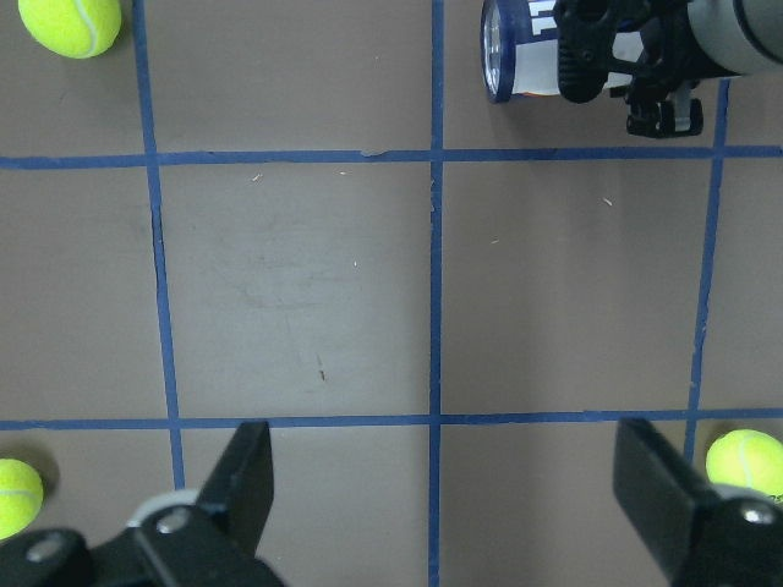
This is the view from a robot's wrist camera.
Q1. For the gripper to line up with the tennis ball located at (77, 29), what vertical move in the gripper frame is needed? Tell me briefly.
A1. Nudge it 17.1 cm up.

Q2. To get my fingers lined up with the tennis ball located at (77, 29), which way and how far do I move sideways? Reply in plain English.
A2. Roughly 25.2 cm to the left for the tennis ball located at (77, 29).

Q3. how much further does the gripper need to advance to be level with the tennis ball located at (77, 29)
Tell me briefly.
A3. The tennis ball located at (77, 29) is 28.7 cm ahead.

